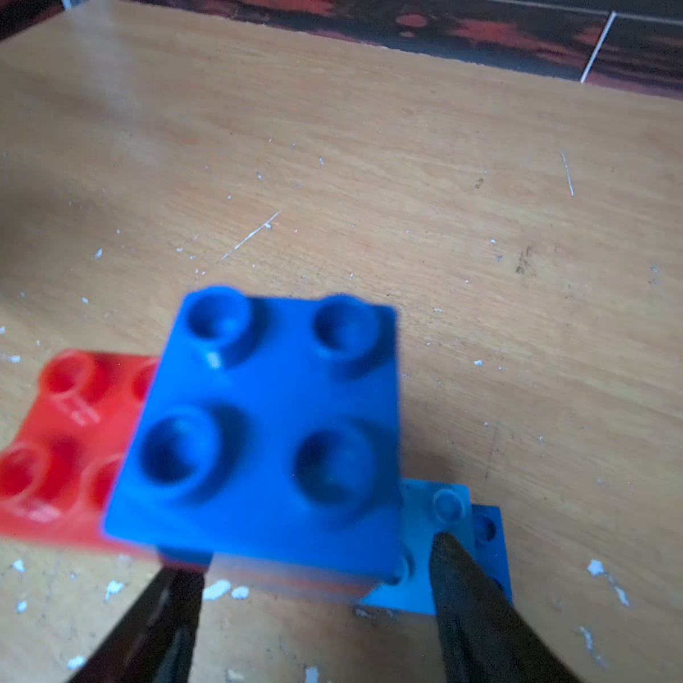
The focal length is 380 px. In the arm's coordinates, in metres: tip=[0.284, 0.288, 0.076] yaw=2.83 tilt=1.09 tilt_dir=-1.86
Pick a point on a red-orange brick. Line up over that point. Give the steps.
Red-orange brick: at (61, 449)
Where the gripper would land: (315, 587)
Error right in the image: about -0.039 m
Error up in the image: about 0.007 m
Image right, in the arm's axes = (cos(yaw), sin(yaw)) = (cos(2.83), sin(2.83)) = (-0.952, 0.307)
Image up, in the arm's axes = (-sin(yaw), cos(yaw)) = (-0.307, -0.952)
Move = error right * image right + error up * image up = -0.039 * (-0.952, 0.307) + 0.007 * (-0.307, -0.952) = (0.035, -0.019) m
New position = tip + move = (0.284, 0.288) + (0.035, -0.019) = (0.319, 0.269) m
Distance to move = sqrt(0.035^2 + (-0.019)^2) = 0.040 m
Already lined up (within 0.02 m)? 0.040 >= 0.02, so no
